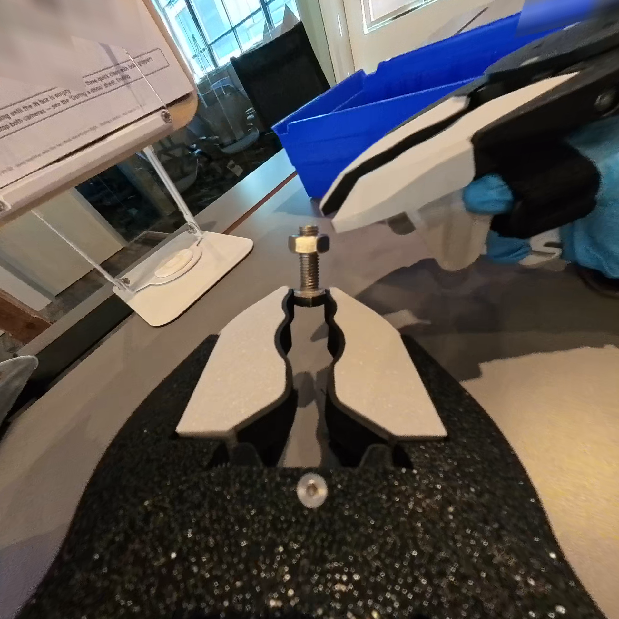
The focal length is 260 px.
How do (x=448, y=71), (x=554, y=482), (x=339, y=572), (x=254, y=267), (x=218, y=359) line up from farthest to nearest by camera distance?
(x=448, y=71) → (x=254, y=267) → (x=554, y=482) → (x=218, y=359) → (x=339, y=572)

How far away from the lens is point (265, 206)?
44.5 centimetres

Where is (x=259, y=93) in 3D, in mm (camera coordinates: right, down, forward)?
(-255, -1099, 1320)

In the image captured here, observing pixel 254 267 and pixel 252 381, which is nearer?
pixel 252 381

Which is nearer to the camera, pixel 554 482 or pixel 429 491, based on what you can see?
pixel 429 491

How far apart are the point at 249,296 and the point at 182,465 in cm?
23.5

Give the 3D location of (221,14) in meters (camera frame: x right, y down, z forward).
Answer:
(-1.375, -4.597, 4.049)

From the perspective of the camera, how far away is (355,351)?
0.287 feet

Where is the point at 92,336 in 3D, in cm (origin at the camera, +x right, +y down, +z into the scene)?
(-28.4, 3.5, 34.0)

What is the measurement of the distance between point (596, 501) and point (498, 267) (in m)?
0.145

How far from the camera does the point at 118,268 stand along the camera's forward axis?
2.793 m

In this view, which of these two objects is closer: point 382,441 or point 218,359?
point 382,441

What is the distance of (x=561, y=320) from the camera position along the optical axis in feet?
0.509

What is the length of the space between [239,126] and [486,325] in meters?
3.810

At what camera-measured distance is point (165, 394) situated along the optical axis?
2.84 inches

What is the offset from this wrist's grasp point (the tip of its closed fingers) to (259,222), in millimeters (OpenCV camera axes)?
(-79, -127, 263)

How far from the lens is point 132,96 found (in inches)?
11.57

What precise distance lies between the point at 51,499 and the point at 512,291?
14.41 inches

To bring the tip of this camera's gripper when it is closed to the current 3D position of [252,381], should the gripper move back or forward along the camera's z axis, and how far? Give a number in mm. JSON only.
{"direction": "back", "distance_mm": 68}

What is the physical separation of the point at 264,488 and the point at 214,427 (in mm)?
21

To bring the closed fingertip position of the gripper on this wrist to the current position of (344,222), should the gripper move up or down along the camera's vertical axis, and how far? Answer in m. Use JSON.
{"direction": "up", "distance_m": 0.029}

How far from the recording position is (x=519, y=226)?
0.110 meters

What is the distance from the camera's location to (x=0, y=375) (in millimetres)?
315

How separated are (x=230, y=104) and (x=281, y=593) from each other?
4048 mm

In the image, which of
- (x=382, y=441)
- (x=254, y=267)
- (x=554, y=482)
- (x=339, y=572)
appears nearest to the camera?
(x=339, y=572)

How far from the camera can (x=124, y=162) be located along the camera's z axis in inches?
121.49

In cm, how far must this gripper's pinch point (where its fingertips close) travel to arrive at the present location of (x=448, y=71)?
40.8
